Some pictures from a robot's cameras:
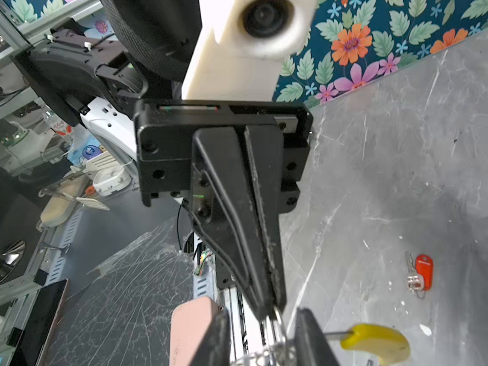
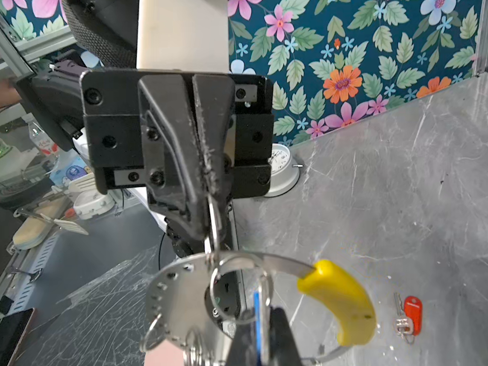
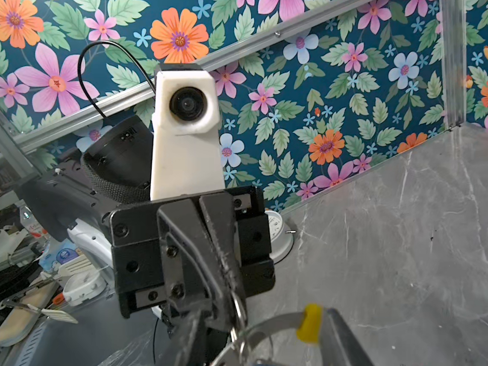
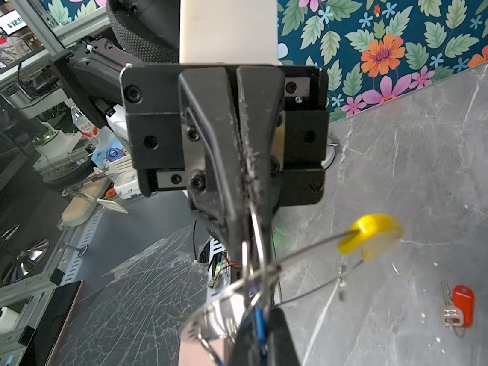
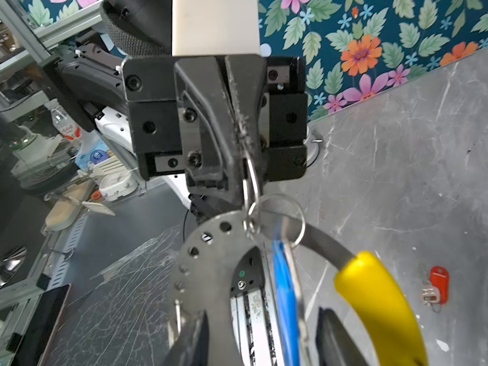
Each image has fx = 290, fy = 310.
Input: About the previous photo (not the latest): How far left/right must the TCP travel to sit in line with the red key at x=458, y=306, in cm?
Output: 23.9 centimetres to the right or so.
